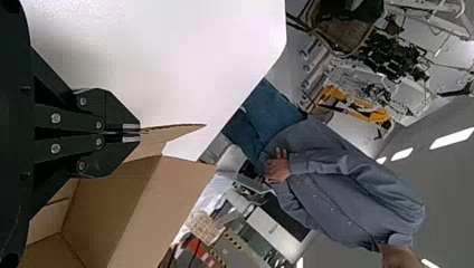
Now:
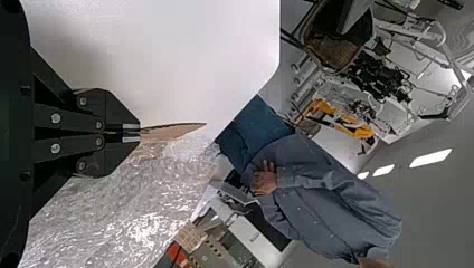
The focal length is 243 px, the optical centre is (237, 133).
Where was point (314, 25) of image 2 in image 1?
[321, 5]
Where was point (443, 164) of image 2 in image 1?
[466, 144]
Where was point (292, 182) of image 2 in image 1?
[305, 168]
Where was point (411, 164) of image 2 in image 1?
[432, 146]
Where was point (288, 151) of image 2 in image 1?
[301, 137]
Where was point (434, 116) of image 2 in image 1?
[455, 93]
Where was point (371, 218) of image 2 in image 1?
[392, 203]
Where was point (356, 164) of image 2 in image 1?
[372, 150]
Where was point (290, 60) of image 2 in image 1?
[298, 47]
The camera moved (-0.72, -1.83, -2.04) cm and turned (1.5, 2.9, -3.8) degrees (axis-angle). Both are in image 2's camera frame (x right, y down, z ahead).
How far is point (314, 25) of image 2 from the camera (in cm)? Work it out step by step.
Match in image 1: (321, 5)
Lens distortion: small
Without the rotation = (321, 5) rotated by (-1.5, -2.9, 3.8) degrees = (314, 20)
Disparity in y = 20 - 25 = -5 px, too small to triangulate
Estimated depth ≈ 175.1 cm
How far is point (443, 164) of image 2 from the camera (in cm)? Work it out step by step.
Match in image 1: (466, 144)
Lens distortion: small
Without the rotation = (466, 144) rotated by (-1.5, -2.9, 3.8) degrees = (443, 164)
Disparity in x = 443 - 443 = 0 px, too small to triangulate
Estimated depth ≈ 398.0 cm
